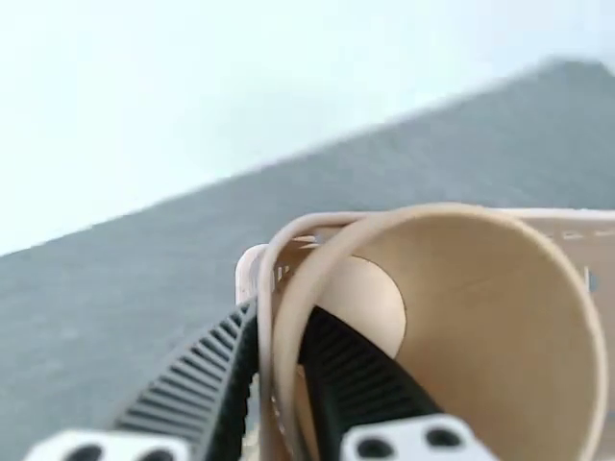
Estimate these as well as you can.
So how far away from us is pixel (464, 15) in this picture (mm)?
514 millimetres
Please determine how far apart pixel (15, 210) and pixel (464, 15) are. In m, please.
0.519 metres
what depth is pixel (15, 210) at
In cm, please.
39.1 centimetres
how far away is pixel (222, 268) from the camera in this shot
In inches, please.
14.7 inches
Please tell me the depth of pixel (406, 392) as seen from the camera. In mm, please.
88 millimetres
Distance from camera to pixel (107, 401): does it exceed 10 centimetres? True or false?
True
